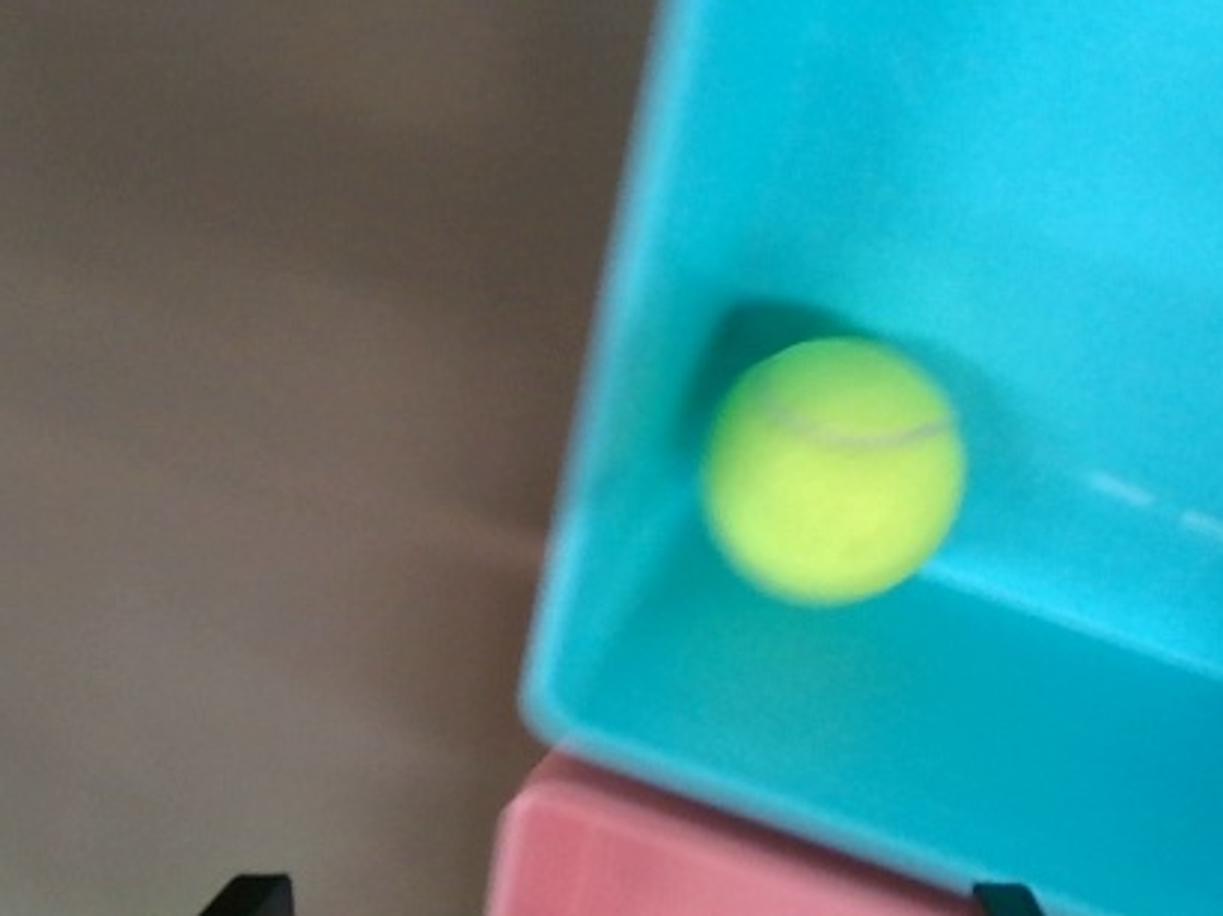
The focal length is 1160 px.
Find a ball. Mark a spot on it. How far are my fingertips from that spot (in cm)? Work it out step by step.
Where the fingertips would meet: pixel (642, 908), depth ≈ 16.4 cm
Ball: pixel (831, 471), depth ≈ 26.6 cm
Ahead = object depth - fingertip depth = 26.6 - 16.4 = 10.2 cm
Right of the fingertips ≈ 3.7 cm
Down from the fingertips ≈ -6.4 cm
Distance = sqrt(ahead^2 + right^2 + down^2) = sqrt(10.2^2 + 3.7^2 + (-6.4)^2) = 12.6 cm
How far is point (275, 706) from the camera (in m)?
0.43
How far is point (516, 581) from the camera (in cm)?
36.8
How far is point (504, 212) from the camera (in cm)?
29.8
